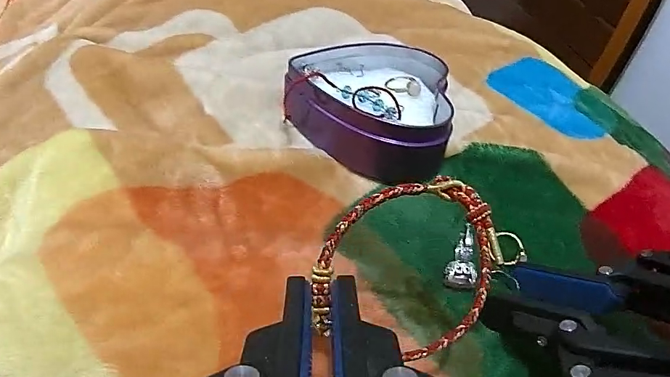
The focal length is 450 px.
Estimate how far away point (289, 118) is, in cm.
25.6
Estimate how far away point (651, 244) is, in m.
0.219
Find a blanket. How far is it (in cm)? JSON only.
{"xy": [103, 200], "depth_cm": 16.3}
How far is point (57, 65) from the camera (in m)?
0.248
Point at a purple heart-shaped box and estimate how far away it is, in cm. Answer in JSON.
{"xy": [385, 151], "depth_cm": 22.1}
